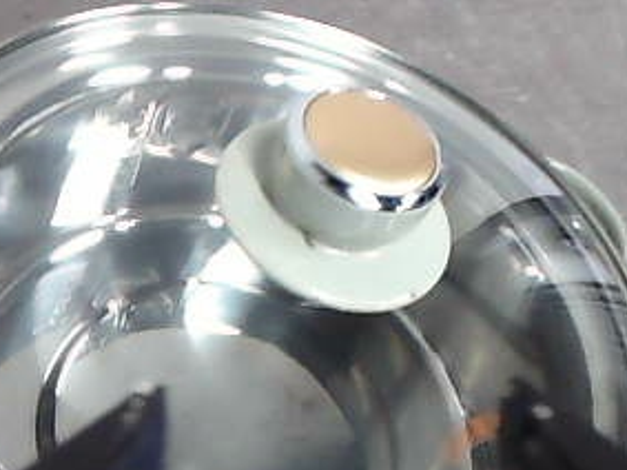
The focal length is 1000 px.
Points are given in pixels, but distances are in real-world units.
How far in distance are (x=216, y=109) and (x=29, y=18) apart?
21.6 centimetres

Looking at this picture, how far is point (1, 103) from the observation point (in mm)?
321

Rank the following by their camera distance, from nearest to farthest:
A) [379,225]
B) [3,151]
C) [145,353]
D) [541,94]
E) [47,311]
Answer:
[379,225], [3,151], [47,311], [145,353], [541,94]

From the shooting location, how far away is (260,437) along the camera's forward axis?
393 mm

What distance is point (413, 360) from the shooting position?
39.5 cm

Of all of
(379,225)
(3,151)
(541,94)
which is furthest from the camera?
(541,94)

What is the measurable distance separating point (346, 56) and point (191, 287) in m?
0.106

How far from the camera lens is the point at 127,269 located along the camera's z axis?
37.2cm

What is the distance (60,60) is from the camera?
0.336 meters

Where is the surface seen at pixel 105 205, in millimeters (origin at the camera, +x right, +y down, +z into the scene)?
(-74, -11, 359)

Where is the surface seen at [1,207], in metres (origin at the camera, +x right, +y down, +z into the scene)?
(-0.099, -0.009, 0.322)

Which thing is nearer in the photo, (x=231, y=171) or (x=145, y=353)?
(x=231, y=171)

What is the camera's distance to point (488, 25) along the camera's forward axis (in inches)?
26.77

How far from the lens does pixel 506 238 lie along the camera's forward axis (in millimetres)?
372

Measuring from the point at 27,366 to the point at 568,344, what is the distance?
185 millimetres

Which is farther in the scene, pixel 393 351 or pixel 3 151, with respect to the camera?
pixel 393 351

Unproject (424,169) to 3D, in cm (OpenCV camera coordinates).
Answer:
(2.9, -1.7, 26.5)

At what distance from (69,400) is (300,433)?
92 mm

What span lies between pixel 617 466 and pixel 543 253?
0.897 feet

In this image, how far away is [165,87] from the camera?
0.358 m

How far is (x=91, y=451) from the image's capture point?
0.101 metres

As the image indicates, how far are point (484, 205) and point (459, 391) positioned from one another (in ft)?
0.235

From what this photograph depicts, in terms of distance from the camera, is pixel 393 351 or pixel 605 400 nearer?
pixel 605 400
